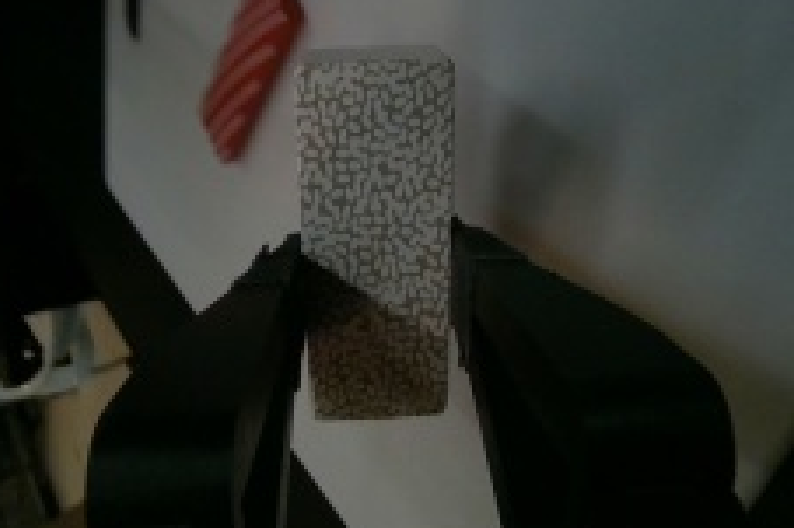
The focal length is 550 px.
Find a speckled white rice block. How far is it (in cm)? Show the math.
Location: (376, 127)
Edges: (302, 234), (449, 234)
Size in the image = 449 - 302 = 147 px
Real size ~ 3.4 cm
Distance = focal length * real size / size in the image = 550 * 3.4 / 147 = 12.7 cm
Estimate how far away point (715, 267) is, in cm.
12.1
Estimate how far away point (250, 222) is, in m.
0.247
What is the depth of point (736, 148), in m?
0.114
